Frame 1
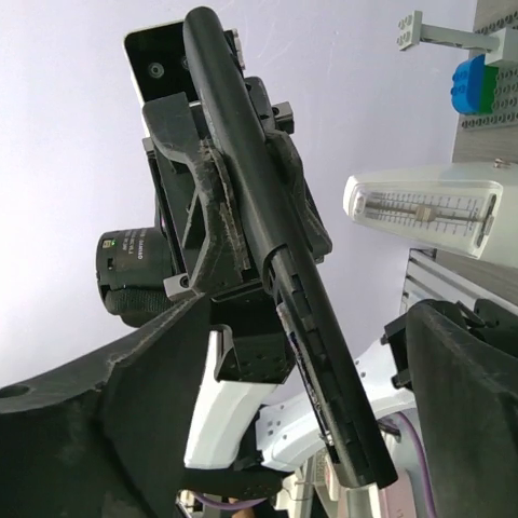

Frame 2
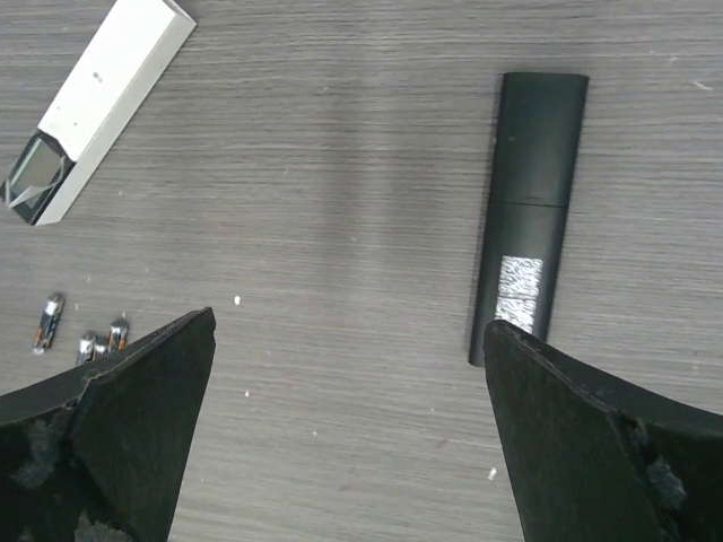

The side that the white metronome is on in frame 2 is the left.
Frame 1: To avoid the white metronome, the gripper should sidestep left.
